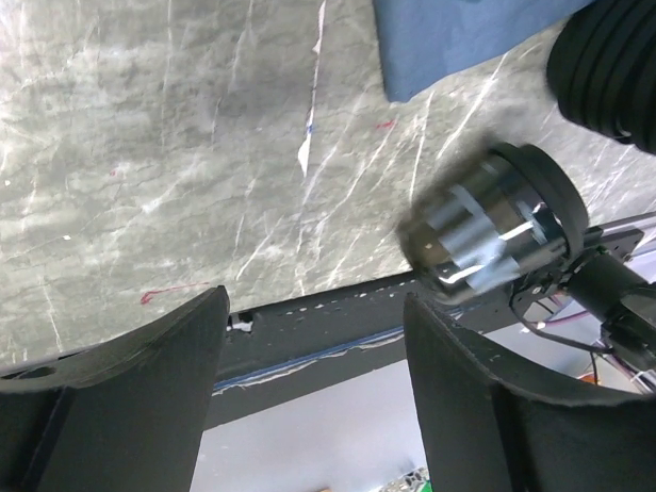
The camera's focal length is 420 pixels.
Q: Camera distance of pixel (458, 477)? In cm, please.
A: Approx. 8.5 cm.
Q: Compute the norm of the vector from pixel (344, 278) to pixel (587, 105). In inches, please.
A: Approx. 7.6 in.
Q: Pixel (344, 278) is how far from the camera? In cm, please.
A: Approx. 31.6 cm.
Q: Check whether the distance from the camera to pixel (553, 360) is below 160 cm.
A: Yes.
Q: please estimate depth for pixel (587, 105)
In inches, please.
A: Approx. 9.9 in.
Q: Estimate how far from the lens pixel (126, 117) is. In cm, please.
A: Approx. 18.2 cm.
